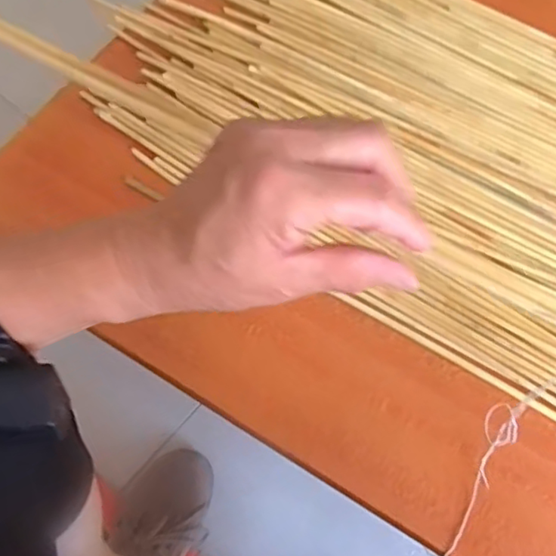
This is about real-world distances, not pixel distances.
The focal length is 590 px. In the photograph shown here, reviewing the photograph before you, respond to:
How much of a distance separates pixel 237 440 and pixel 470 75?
1.690 feet

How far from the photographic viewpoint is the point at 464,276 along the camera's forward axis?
22.09 inches

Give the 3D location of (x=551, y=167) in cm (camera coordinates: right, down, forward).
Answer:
(29.1, -11.4, 60.7)

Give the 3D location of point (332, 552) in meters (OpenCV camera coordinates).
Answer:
(0.066, 0.332, 0.673)

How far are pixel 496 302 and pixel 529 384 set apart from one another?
87 mm

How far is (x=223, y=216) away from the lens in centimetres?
25.6

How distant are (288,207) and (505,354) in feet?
1.16

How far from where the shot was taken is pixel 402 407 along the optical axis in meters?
0.51

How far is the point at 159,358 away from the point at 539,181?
1.386 feet

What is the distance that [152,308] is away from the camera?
11.21 inches

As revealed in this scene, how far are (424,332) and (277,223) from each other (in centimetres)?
32.4

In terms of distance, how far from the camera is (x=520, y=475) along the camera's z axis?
18.69 inches

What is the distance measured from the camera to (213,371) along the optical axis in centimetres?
54.4

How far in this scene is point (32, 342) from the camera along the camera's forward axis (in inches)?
11.96

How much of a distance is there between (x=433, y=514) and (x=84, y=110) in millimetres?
540

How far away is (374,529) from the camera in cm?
67.7

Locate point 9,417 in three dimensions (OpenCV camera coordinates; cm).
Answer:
(-11.8, 6.5, 27.5)

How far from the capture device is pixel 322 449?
509 mm
